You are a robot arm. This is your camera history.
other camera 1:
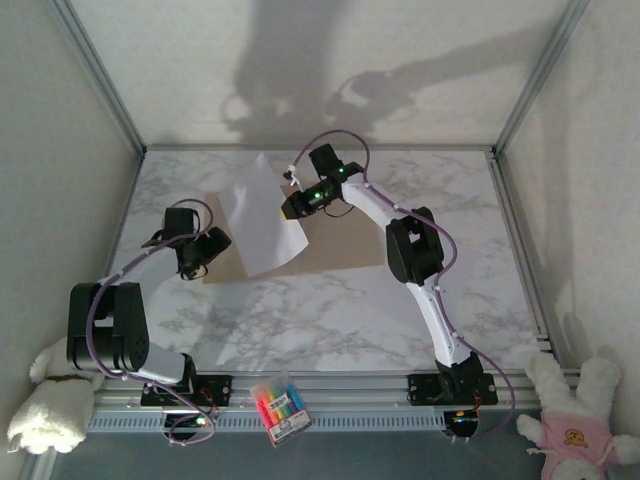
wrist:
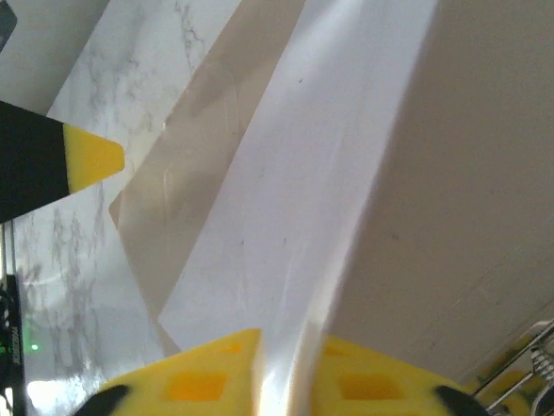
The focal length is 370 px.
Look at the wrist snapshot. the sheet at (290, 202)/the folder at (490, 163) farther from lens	The sheet.
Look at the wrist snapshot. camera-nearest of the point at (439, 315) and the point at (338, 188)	The point at (439, 315).
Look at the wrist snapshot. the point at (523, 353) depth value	125 mm.
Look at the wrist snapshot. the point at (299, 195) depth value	199 mm.
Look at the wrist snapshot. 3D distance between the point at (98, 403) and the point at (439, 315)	125 mm.
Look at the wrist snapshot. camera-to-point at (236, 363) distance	72 mm.
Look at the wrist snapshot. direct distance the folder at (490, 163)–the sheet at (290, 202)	97 mm.
